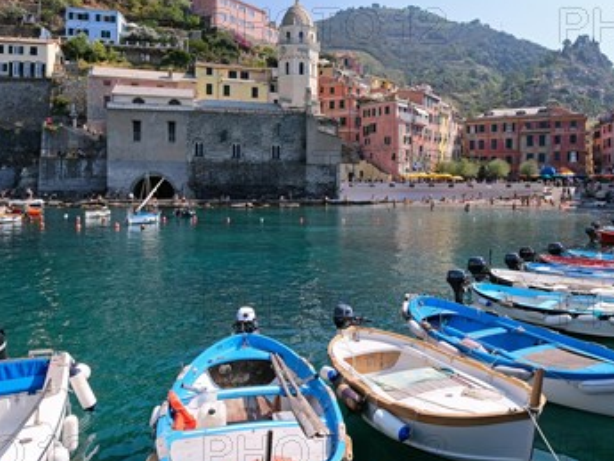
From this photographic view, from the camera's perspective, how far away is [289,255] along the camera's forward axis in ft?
92.1

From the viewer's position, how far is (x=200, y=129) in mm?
66251

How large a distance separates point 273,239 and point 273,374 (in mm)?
26038

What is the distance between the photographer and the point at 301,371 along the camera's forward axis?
329 inches

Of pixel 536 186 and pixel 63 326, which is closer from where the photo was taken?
pixel 63 326

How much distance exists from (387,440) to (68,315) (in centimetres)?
1127

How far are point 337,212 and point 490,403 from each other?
48418 mm

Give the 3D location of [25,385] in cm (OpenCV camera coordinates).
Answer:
(-364, 202, 817)

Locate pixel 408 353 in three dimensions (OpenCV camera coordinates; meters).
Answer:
(1.64, 1.97, 9.21)

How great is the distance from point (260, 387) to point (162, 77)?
68.5m

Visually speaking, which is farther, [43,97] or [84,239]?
[43,97]

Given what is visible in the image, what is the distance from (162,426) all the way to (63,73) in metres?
72.2

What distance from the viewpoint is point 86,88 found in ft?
229

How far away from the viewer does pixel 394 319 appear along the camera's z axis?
605 inches

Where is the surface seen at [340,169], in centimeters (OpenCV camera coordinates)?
(416, -719, 6874)

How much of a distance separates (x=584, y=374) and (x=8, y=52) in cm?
7578

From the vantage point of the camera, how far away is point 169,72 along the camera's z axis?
73022 mm

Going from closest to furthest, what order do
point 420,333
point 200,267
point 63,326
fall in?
point 420,333 → point 63,326 → point 200,267

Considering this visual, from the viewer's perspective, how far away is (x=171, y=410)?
7.05 metres

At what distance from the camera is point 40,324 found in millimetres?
15609

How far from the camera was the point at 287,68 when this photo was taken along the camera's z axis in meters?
70.7

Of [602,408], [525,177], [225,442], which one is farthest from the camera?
[525,177]

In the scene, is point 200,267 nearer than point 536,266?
No
